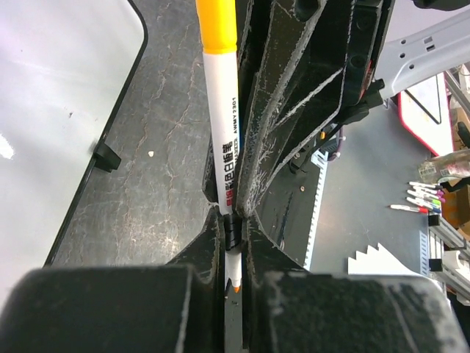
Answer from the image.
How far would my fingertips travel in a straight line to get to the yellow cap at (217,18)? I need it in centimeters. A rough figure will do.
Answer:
about 9 centimeters
